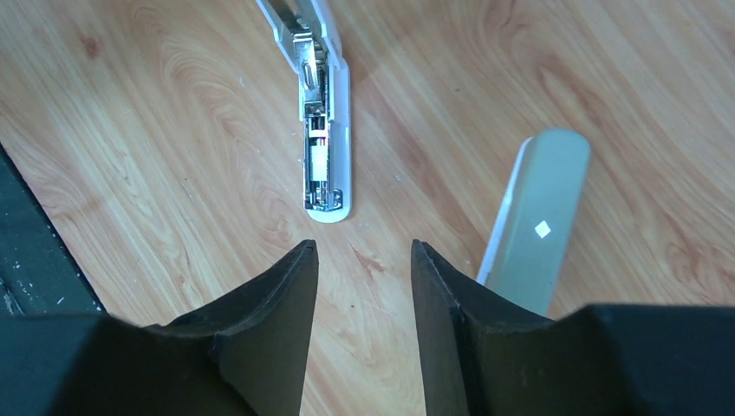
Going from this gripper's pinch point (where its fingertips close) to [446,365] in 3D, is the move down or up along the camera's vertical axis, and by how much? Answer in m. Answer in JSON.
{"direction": "down", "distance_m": 0.017}

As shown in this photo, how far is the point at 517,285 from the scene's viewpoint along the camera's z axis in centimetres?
18.0

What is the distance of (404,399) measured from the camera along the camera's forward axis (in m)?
0.250

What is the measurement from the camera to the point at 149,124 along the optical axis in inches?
10.70

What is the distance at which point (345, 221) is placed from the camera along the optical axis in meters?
0.248

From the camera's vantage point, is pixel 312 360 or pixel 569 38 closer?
pixel 569 38

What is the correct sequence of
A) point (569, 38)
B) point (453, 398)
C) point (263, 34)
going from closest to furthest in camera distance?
1. point (453, 398)
2. point (569, 38)
3. point (263, 34)

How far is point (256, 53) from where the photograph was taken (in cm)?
25.1

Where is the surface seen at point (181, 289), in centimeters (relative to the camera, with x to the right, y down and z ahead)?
(-13.7, 6.3, 27.8)

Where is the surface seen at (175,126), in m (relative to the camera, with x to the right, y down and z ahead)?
(-0.136, -0.057, 0.268)

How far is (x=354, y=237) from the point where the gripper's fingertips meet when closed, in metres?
0.099

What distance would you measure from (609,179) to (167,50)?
0.303 m

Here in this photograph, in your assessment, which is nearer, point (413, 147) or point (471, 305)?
point (471, 305)

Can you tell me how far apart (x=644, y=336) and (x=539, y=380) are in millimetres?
17

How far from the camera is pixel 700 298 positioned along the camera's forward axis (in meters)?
0.210

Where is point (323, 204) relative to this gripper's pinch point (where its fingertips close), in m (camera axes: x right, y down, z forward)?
(-0.018, -0.019, 0.075)

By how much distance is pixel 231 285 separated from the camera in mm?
269

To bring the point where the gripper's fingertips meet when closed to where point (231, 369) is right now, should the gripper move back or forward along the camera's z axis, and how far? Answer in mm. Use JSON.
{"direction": "back", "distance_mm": 92}

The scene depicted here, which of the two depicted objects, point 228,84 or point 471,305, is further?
point 228,84

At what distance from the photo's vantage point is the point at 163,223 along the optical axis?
27.6cm

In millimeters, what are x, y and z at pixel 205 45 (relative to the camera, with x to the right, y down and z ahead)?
(-110, -112, 258)

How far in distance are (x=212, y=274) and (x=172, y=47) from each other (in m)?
0.166

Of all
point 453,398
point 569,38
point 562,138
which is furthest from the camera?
point 569,38

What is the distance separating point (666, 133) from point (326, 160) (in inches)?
7.62

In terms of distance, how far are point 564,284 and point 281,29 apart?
217 millimetres

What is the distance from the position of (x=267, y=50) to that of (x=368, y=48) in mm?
70

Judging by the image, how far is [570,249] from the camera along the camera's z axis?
222 mm
